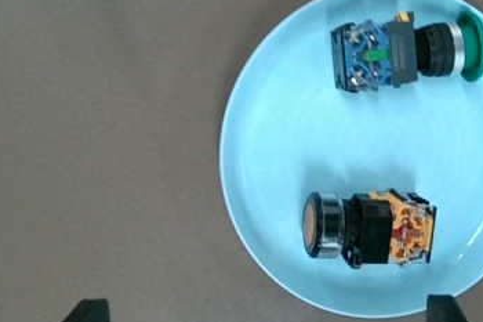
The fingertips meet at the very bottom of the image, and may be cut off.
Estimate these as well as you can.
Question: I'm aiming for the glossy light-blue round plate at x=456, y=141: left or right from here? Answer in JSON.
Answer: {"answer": "right"}

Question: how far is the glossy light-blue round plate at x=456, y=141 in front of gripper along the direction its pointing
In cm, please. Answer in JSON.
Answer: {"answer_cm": 15.3}

